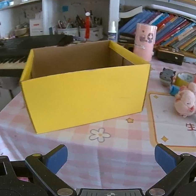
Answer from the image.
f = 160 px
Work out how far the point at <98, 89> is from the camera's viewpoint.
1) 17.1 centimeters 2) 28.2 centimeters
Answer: 2
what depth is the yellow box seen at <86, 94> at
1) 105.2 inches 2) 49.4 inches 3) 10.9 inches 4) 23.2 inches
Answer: 3
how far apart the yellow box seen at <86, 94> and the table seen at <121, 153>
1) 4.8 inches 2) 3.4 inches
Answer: 1
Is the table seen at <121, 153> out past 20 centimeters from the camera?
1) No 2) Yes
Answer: 2
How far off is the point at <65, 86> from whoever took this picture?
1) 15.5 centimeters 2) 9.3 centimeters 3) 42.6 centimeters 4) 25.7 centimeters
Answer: 4
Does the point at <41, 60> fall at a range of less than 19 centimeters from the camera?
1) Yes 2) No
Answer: 2
